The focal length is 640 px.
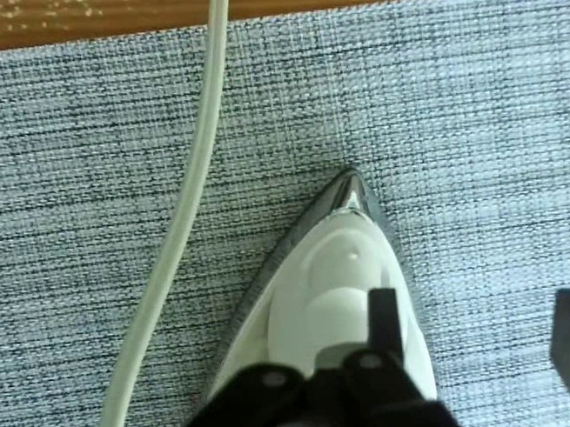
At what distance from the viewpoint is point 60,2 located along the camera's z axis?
28.1cm

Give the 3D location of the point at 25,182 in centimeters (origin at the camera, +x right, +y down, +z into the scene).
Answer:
(-10.9, -1.3, 29.0)

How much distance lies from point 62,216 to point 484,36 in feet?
0.654

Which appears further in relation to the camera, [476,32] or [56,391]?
[56,391]

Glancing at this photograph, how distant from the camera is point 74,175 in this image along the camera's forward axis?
0.289 metres

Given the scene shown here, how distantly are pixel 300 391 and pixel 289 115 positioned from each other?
18.2 cm

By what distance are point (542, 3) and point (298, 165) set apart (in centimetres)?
12.7

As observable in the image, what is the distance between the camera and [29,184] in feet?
0.952

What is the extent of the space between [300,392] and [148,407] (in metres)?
0.204

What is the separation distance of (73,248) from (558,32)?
9.16 inches

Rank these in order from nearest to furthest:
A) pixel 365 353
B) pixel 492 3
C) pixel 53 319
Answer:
pixel 365 353 < pixel 492 3 < pixel 53 319

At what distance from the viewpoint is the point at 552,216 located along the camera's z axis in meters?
0.283

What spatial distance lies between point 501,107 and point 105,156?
0.174m

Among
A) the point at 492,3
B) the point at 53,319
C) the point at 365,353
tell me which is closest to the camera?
the point at 365,353

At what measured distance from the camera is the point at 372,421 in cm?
10.0

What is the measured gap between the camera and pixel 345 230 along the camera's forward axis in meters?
0.252

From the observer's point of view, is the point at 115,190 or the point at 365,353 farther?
the point at 115,190

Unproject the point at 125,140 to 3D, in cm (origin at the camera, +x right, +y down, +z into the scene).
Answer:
(-6.7, -3.1, 28.6)

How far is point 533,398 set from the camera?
0.293 meters

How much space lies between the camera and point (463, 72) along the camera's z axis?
0.277 metres

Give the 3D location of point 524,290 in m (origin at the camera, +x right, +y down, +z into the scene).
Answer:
(0.112, 0.036, 0.287)

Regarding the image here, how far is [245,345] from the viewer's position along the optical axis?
0.254 metres

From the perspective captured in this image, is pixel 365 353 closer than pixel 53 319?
Yes
